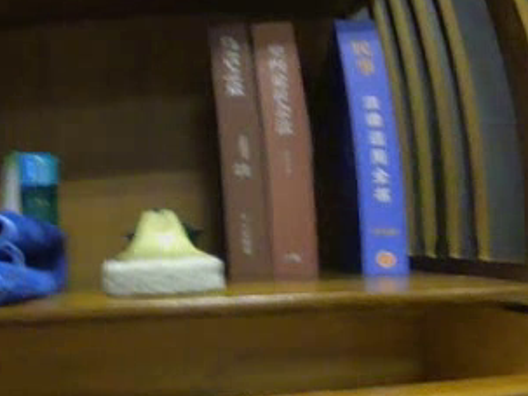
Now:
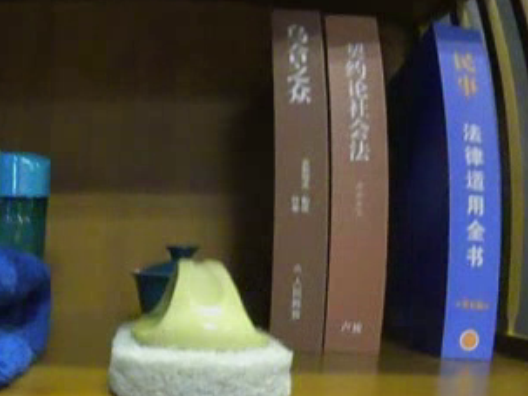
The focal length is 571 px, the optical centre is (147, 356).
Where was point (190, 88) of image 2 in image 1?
[157, 89]
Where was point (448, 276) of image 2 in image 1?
[361, 212]
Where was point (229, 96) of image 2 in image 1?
[188, 94]
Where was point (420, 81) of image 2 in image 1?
[331, 66]
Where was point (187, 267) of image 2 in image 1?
[149, 216]
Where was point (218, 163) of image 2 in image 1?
[185, 146]
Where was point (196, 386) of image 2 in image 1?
[155, 282]
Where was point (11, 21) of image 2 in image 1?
[10, 47]
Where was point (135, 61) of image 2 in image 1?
[113, 72]
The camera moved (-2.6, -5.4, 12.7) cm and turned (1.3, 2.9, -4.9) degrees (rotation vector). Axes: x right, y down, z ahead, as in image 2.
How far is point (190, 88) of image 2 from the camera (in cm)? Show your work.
Same point in image 1: (157, 89)
Lens distortion: too large to triangulate
Depth by eye ≈ 46.9 cm
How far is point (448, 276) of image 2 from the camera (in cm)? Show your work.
Same point in image 1: (361, 212)
Lens distortion: too large to triangulate
Depth by eye ≈ 32.6 cm
